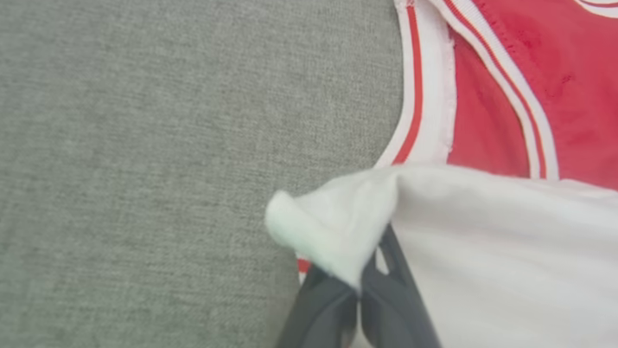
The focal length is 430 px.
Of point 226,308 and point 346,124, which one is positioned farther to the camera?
point 346,124

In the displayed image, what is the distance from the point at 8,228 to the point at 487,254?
0.452 ft

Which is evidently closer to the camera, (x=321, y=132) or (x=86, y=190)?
(x=86, y=190)

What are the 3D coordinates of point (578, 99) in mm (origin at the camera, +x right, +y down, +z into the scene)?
(120, -34, 173)

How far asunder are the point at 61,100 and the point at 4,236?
0.049 metres

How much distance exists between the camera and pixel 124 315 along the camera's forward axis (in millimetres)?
118

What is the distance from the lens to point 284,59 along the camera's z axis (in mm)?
177

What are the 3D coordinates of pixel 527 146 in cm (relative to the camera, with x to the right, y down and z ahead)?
(8.6, -1.1, 15.6)

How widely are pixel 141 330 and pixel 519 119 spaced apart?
15.1 centimetres

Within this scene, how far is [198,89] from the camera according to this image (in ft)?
0.532

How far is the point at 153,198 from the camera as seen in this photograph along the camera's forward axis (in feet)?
0.448

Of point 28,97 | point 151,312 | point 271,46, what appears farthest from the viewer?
point 271,46

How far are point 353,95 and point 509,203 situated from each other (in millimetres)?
76

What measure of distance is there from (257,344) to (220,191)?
0.049 metres

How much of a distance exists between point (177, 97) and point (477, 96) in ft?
0.392

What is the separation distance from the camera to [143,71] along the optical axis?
163mm

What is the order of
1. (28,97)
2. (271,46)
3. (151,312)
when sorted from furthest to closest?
(271,46)
(28,97)
(151,312)

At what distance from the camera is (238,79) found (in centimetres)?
16.8

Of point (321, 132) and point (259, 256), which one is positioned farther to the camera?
point (321, 132)

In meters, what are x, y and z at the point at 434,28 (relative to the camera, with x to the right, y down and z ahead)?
(0.059, -0.070, 0.196)

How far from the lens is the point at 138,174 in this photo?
140 mm

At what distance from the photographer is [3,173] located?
13.6cm

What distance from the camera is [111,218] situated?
0.132 m
